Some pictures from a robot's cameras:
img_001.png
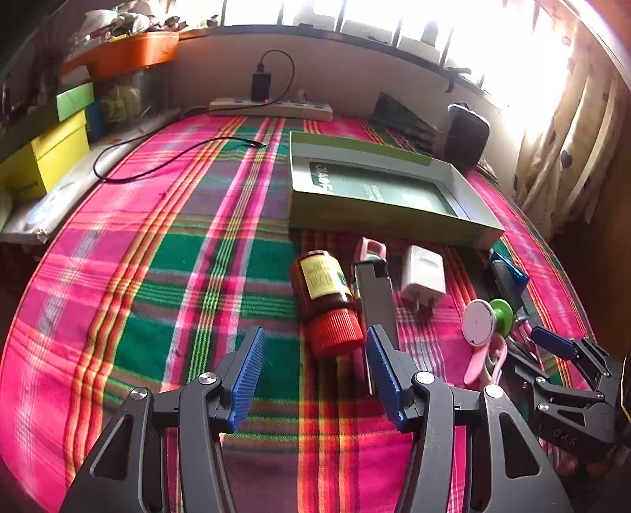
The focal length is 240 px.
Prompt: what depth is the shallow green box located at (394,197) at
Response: 259 millimeters

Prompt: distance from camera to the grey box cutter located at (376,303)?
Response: 132 millimeters

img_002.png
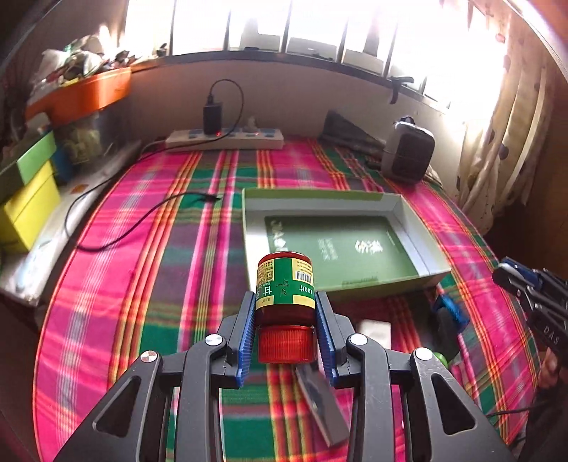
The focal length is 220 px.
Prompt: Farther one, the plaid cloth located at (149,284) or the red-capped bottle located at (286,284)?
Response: The plaid cloth

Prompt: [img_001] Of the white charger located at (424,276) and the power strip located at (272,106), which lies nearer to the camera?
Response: The white charger

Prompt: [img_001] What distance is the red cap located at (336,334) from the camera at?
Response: 113 millimeters

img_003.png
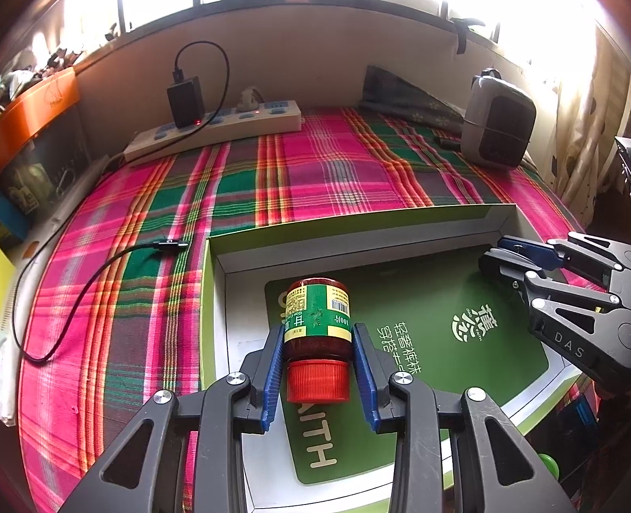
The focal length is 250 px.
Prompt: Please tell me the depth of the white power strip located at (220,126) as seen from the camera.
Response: 267 millimeters

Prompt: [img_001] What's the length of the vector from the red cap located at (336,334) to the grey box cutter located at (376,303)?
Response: 33 millimeters

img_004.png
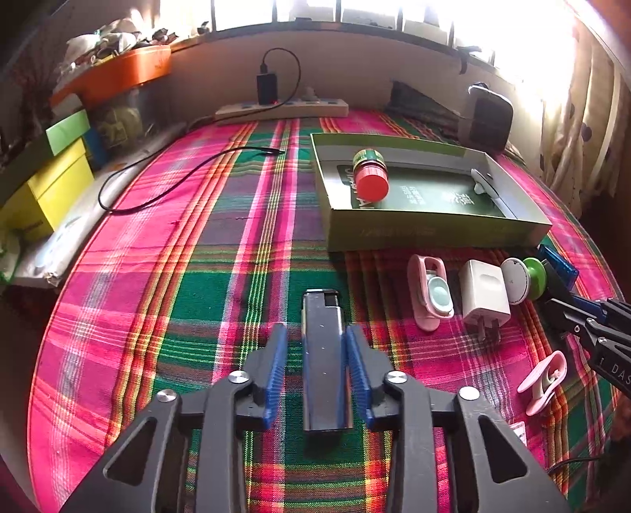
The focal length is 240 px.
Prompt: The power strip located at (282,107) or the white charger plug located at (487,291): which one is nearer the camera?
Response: The white charger plug

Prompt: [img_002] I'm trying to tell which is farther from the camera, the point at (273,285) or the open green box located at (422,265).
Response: The open green box located at (422,265)

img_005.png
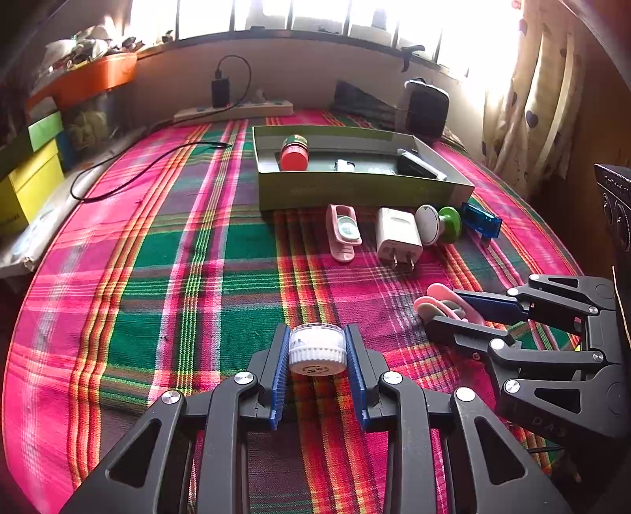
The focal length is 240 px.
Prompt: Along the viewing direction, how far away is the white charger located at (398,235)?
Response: 166 millimeters

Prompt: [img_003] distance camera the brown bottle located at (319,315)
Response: 102 millimeters

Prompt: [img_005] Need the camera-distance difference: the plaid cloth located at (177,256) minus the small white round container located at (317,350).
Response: 58 millimeters

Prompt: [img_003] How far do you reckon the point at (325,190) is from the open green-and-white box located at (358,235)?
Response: 78 millimeters

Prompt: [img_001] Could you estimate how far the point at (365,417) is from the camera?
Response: 111 millimeters

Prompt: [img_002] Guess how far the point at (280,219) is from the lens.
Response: 277 millimeters

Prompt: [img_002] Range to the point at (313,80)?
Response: 423 millimeters

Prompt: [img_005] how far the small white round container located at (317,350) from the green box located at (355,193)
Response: 148 millimeters

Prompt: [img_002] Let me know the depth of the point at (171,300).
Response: 183 millimeters

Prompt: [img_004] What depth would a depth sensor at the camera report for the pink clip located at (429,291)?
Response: 122 millimeters

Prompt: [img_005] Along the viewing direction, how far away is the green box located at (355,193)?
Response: 204 millimeters

